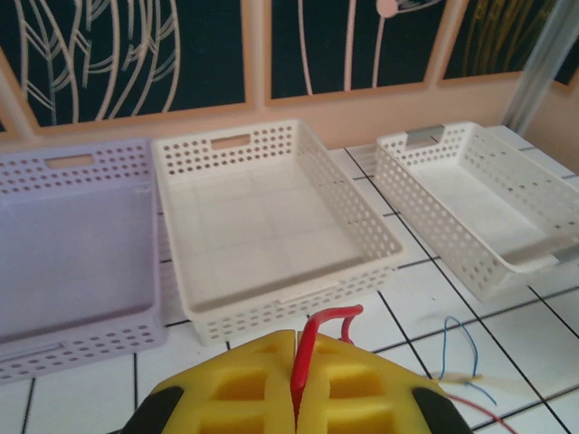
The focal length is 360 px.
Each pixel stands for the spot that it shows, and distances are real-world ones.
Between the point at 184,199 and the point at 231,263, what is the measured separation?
156mm

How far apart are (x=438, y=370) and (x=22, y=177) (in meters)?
0.63

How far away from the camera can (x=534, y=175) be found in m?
0.56

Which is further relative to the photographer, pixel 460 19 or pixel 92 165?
pixel 460 19

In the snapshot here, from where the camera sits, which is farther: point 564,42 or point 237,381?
point 564,42

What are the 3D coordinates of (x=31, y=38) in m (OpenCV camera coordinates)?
(-0.322, -0.227, 0.445)

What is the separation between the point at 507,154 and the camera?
59.4 cm

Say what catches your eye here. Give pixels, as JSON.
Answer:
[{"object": "red cable", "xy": [308, 337]}]

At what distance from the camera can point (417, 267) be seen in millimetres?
494

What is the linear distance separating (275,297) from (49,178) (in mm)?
430

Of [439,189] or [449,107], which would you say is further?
[449,107]

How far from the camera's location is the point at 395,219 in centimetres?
56.2

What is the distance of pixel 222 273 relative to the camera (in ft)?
1.54

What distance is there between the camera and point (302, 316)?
0.43 meters

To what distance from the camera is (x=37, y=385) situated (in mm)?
362

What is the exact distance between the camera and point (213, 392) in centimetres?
6.7

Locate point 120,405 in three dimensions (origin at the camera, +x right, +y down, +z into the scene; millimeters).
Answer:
(-165, 185, 351)

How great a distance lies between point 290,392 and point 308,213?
0.50 meters
